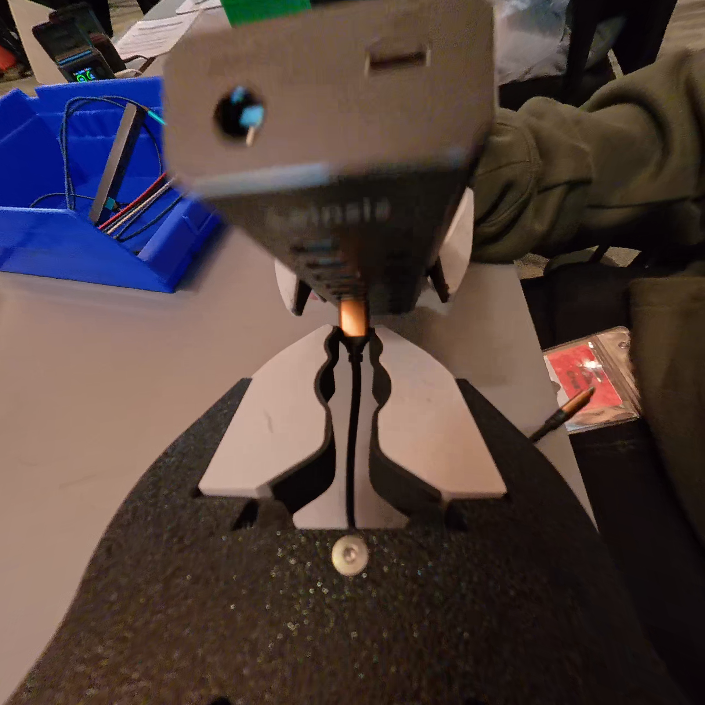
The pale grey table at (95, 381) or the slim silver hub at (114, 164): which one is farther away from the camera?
the slim silver hub
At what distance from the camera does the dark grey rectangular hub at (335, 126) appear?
around 4.2 centimeters
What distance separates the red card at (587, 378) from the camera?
around 24.1 centimeters
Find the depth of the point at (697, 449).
around 17.8 centimeters
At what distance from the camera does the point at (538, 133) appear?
around 21.1 centimeters
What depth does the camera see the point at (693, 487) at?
around 17.9 centimeters
